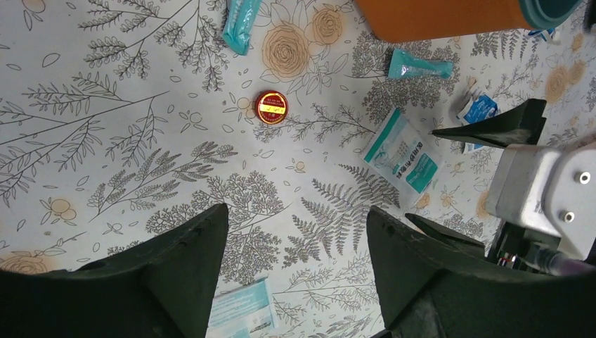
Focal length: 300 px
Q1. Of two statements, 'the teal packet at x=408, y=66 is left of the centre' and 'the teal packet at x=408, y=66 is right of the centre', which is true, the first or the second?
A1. the second

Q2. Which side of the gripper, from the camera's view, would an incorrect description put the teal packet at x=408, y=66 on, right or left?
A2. left

